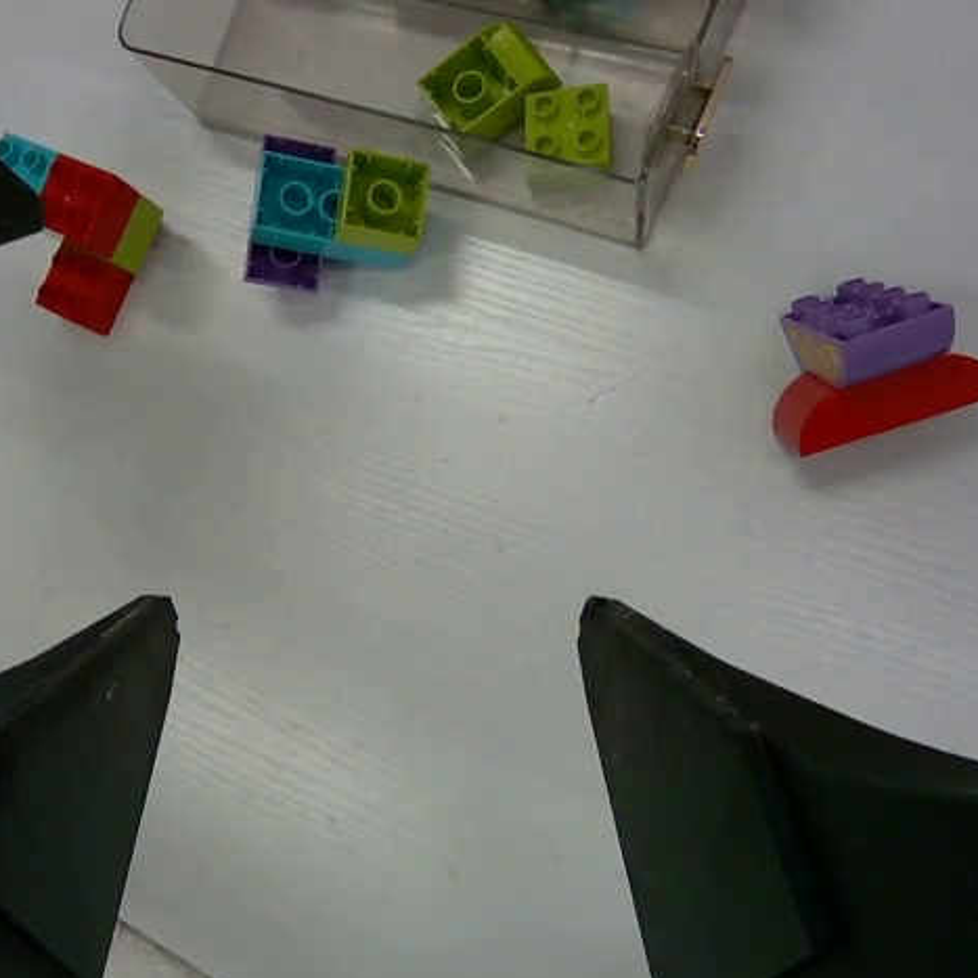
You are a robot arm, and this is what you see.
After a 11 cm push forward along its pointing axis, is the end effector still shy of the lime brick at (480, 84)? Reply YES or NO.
YES
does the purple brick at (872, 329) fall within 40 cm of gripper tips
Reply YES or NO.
YES
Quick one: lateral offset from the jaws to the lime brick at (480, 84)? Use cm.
right by 4.2 cm
